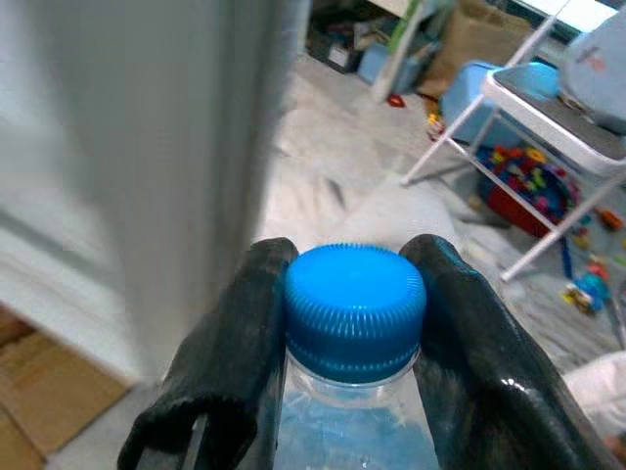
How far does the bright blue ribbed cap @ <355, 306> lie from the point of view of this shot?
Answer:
69 mm
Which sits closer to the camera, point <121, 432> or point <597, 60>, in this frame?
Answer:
point <121, 432>
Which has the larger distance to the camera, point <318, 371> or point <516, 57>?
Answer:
point <516, 57>
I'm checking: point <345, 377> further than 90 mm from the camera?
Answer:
nope
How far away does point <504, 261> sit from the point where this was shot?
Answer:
1135 mm
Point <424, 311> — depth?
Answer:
75 mm
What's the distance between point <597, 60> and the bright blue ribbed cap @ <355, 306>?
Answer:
1135 mm
